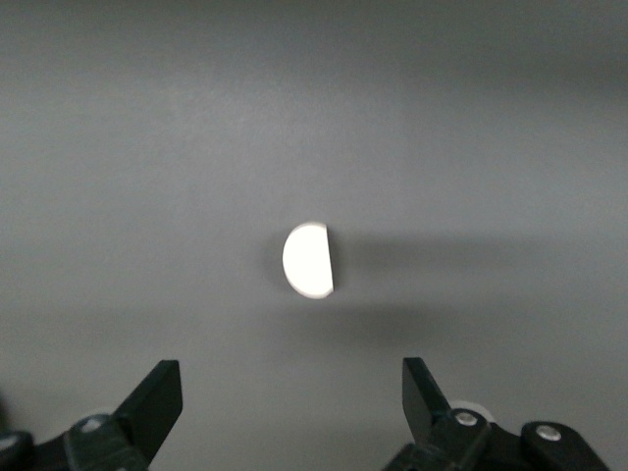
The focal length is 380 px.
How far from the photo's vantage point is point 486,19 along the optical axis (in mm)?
335

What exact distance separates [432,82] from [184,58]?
0.737 ft

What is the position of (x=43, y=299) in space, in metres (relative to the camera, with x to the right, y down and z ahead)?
(-0.273, 0.060, 0.376)

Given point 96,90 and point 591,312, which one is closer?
point 96,90

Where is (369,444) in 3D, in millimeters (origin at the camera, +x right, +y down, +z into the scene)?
(56, 217, 401)

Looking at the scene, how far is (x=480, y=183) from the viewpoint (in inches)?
14.08

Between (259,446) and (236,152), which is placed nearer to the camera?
(236,152)

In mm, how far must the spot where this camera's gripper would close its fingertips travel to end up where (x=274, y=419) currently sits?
267

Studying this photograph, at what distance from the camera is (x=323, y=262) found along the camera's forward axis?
0.343 metres

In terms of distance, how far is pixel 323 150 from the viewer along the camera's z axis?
1.159 feet

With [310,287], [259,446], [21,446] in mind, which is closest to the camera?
[21,446]

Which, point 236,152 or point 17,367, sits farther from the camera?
point 17,367

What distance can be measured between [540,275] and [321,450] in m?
0.289

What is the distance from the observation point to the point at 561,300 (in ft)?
1.234

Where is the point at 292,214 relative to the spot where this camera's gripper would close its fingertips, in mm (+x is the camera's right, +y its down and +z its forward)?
(-13, -86, 199)

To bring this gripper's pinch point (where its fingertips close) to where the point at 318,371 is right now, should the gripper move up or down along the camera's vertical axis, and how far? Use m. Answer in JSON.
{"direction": "down", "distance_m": 0.072}

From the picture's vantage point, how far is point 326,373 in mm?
388

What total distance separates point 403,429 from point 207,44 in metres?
0.424

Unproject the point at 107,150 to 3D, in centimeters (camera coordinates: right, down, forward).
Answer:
(-19.6, -8.3, 35.3)

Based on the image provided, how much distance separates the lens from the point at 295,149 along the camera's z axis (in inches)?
13.91

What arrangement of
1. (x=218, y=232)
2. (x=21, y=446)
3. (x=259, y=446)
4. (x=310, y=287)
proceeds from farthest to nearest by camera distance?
1. (x=259, y=446)
2. (x=218, y=232)
3. (x=310, y=287)
4. (x=21, y=446)

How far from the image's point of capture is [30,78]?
34.3 cm

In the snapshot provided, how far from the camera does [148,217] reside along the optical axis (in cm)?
36.3

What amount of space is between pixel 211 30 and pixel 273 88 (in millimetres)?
74

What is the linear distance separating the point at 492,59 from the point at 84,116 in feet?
1.233

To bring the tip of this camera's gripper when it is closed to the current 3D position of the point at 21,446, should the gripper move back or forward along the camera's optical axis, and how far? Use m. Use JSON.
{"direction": "back", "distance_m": 0.066}

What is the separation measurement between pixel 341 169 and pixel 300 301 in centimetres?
13.5
